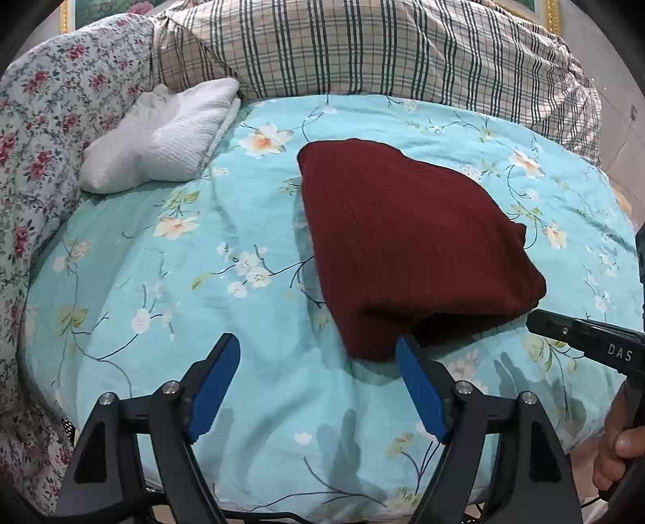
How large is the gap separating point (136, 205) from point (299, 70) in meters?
0.443

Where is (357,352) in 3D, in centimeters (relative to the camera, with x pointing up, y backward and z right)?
(-6.1, -18.6, 3.1)

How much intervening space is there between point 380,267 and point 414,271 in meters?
0.024

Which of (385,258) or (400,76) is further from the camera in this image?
(400,76)

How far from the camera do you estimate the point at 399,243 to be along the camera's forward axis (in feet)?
0.593

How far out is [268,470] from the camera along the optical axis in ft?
0.461

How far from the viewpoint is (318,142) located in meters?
0.301

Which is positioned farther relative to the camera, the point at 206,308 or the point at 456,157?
the point at 456,157

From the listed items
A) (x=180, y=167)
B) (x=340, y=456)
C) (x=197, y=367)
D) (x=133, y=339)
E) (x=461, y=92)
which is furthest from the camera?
(x=461, y=92)

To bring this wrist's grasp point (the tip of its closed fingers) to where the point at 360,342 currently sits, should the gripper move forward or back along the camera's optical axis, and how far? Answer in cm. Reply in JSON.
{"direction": "forward", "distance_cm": 5.0}

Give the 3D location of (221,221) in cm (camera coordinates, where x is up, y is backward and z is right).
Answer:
(6.6, -29.6, -12.0)

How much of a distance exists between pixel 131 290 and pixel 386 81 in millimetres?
624

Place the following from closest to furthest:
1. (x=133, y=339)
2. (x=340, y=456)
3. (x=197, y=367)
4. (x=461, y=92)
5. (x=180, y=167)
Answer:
(x=197, y=367) < (x=340, y=456) < (x=133, y=339) < (x=180, y=167) < (x=461, y=92)

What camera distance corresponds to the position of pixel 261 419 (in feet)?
0.535

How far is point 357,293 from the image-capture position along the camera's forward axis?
0.570 ft

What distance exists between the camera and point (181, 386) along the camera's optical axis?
0.238 ft

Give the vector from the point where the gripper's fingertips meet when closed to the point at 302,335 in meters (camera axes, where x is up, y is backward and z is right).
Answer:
(-0.016, -0.074, -0.012)

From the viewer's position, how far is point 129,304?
221 mm

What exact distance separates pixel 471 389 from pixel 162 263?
30.5 centimetres

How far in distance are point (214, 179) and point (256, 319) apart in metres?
0.257

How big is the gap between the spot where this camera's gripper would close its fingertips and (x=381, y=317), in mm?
57

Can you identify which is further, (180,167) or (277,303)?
(180,167)

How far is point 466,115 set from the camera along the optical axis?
1.430 ft

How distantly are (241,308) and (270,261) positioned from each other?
0.058m

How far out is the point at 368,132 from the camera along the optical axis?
1.373 ft

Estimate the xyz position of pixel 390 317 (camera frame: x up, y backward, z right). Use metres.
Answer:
(-0.030, -0.165, 0.050)

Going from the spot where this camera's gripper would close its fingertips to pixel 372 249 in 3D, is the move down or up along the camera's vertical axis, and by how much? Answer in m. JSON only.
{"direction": "up", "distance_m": 0.053}
